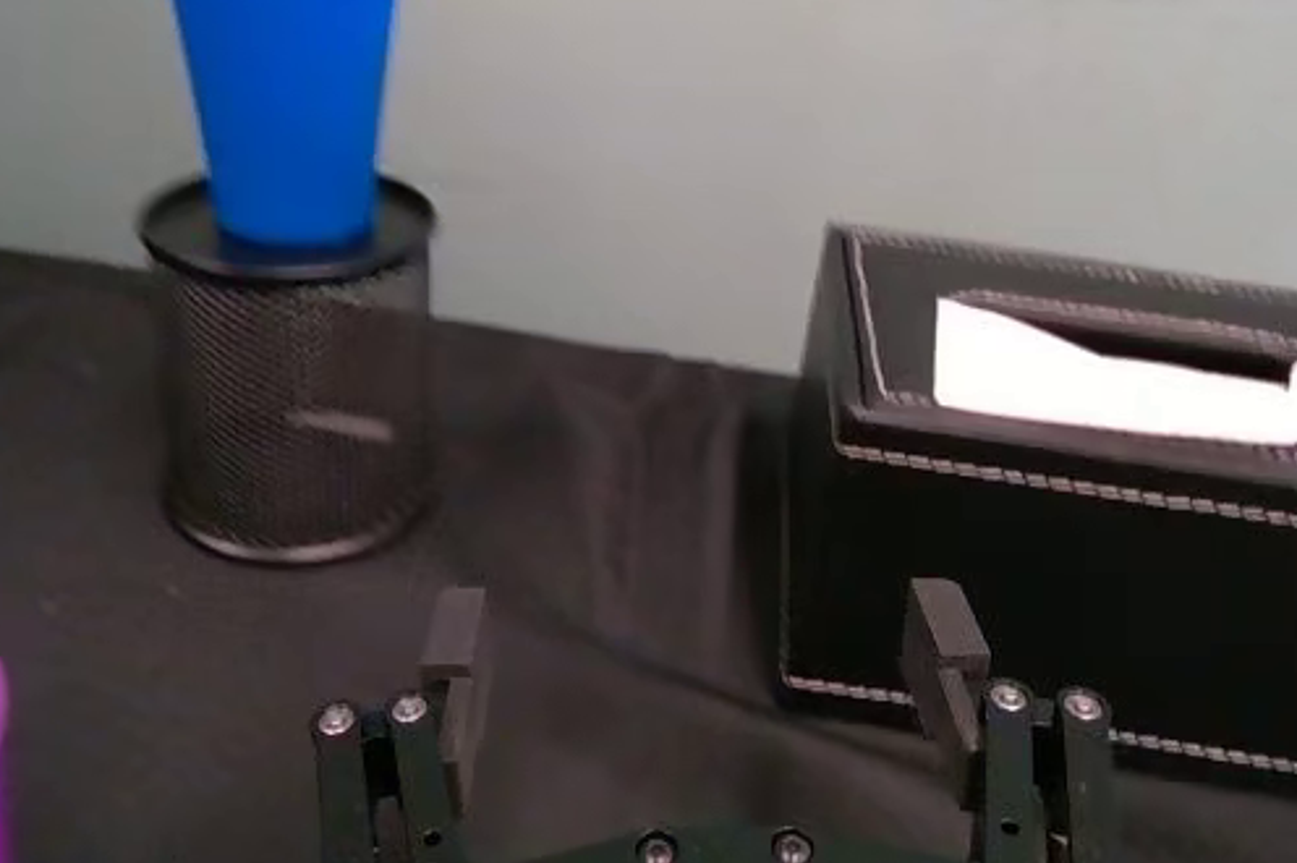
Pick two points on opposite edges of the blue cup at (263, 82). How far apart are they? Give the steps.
Actual span ~ 5.0 cm
Edges: (190, 79), (383, 88)
Apparent span = sqrt((383 - 190)**2 + (88 - 79)**2) = 193 px
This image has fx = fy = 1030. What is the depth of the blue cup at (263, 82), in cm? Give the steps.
Depth = focal length * actual span / apparent span = 1030 * 5.0 / 193 = 26.7 cm
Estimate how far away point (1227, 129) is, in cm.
67.3
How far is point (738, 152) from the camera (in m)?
0.719
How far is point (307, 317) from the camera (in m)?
0.272
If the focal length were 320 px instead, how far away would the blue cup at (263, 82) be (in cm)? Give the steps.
Depth = focal length * actual span / apparent span = 320 * 5.0 / 193 = 8.3 cm
